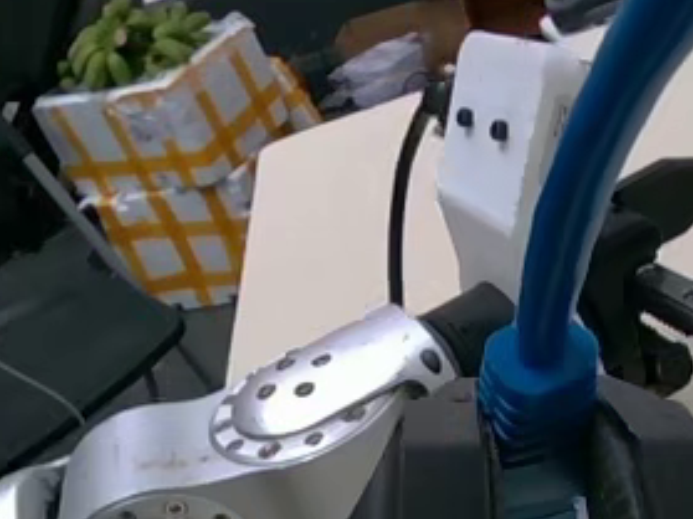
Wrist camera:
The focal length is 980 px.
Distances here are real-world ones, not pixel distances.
### distance from pixel (465, 368) to pixel (209, 505)?
75 mm

### distance from pixel (187, 463) to pixel (637, 122)?
200 mm

### distance from pixel (306, 468) to pixel (403, 453)?
171 mm

### How far is pixel (194, 408) from me, looking through this camera?
270 mm

### Compute the depth of pixel (306, 468) in camera coordinates.
244 mm

### How far back from the lens is pixel (403, 453)?
78 mm

### I want to know how far pixel (187, 463) is from the camera.
246 mm

